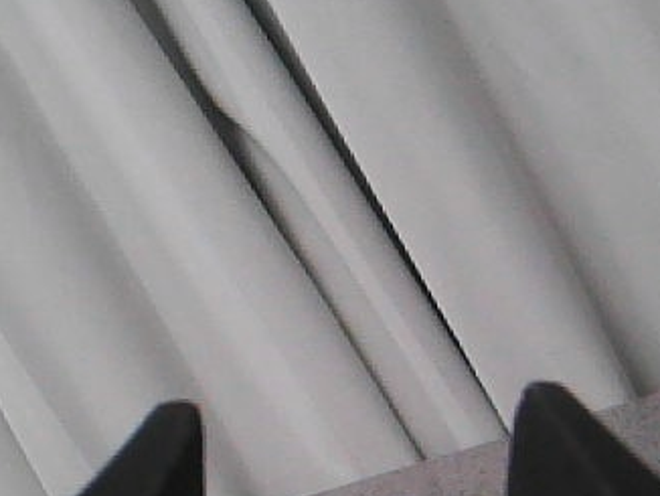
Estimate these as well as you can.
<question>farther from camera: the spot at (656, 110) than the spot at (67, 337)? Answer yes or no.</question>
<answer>no</answer>
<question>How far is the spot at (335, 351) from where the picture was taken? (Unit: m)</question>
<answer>Roughly 0.749 meters.</answer>
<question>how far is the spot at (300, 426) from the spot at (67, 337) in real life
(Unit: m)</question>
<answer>Approximately 0.208 meters.</answer>
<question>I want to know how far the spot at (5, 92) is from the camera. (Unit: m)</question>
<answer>Its depth is about 0.800 meters.</answer>
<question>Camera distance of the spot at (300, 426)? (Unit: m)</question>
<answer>0.788 meters from the camera.</answer>
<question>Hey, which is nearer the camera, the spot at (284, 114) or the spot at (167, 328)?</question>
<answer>The nearer one is the spot at (284, 114).</answer>
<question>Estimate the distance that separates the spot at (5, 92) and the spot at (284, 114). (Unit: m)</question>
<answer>Around 0.258 meters, point to point.</answer>
